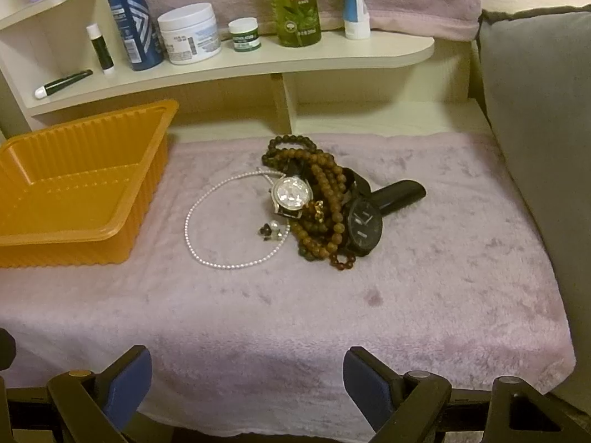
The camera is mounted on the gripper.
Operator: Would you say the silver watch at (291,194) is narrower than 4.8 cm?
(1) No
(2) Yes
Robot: 2
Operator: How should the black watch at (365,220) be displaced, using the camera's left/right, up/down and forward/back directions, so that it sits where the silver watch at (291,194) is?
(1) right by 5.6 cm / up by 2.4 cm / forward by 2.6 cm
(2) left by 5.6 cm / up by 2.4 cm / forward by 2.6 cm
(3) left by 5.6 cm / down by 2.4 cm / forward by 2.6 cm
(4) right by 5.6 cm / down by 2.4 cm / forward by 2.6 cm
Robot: 2
